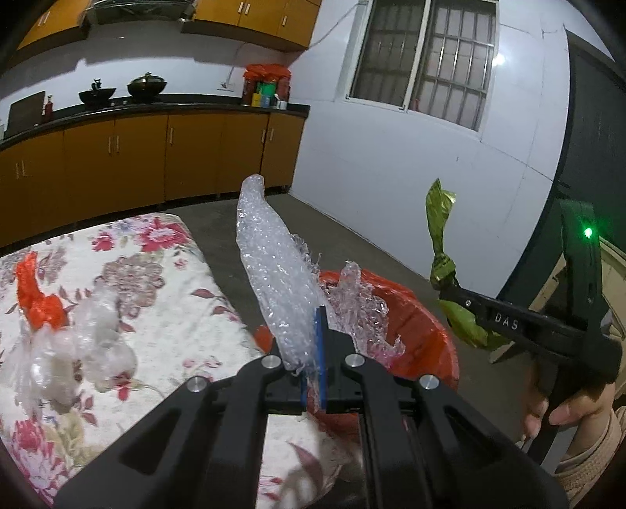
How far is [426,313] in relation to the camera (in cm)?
37.7

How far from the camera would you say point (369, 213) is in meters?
1.676

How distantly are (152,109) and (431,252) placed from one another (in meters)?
2.003

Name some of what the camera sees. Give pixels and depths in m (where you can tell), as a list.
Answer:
- flowered worktop [168,313]: 0.260 m
- orange scrap [36,301]

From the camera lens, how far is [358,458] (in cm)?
18.0

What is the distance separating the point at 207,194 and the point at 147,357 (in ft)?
5.637

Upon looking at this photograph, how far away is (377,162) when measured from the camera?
1526 millimetres

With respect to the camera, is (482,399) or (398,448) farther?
(482,399)

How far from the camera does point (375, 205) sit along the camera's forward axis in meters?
1.627

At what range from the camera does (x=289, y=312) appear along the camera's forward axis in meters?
0.099

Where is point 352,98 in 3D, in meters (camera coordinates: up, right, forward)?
(1.242, 0.323, 1.589)

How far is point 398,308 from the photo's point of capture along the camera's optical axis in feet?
1.343

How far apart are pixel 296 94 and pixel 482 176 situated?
5.732 feet

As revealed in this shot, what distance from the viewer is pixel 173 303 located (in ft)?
0.905

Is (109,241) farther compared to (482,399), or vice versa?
(482,399)

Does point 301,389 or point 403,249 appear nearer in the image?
point 301,389

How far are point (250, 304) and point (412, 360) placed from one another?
30.10 inches

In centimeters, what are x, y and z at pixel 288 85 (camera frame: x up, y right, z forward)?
(162.5, -21.8, 187.5)
